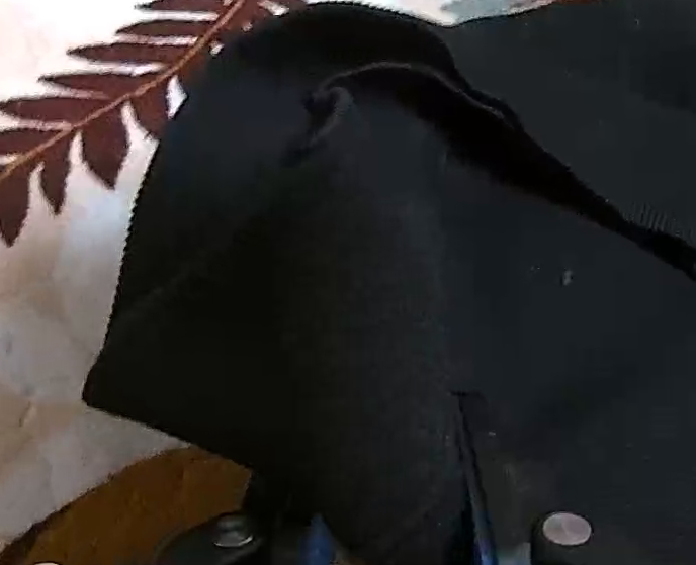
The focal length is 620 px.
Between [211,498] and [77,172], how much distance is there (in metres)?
0.095

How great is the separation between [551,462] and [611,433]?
0.019 meters

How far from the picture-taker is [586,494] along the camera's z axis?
132 mm

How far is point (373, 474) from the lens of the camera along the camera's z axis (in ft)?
0.290

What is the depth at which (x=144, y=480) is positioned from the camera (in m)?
0.129

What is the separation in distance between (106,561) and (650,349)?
0.145 m

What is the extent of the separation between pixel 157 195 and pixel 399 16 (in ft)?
0.230

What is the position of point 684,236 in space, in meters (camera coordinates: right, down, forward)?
(0.098, -0.013, 0.163)

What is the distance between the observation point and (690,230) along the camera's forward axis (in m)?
0.164

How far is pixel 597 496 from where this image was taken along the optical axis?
13.1cm

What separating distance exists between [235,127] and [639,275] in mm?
116

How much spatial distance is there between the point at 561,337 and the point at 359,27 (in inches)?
3.59

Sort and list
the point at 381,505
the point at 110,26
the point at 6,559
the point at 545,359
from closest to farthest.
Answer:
1. the point at 381,505
2. the point at 6,559
3. the point at 545,359
4. the point at 110,26

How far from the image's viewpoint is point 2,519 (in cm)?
11.8

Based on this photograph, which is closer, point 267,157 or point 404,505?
point 404,505

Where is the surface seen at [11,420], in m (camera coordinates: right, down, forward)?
(-0.079, 0.033, 0.128)

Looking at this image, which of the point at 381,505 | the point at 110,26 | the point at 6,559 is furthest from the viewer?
the point at 110,26

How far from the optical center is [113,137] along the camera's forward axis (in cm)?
16.9

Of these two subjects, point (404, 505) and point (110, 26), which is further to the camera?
point (110, 26)

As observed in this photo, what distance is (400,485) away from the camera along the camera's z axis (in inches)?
3.47

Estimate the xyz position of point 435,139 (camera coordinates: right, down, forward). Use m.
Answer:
(0.023, -0.038, 0.164)

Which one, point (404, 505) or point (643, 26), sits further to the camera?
point (643, 26)

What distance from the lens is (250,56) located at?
13.2 cm
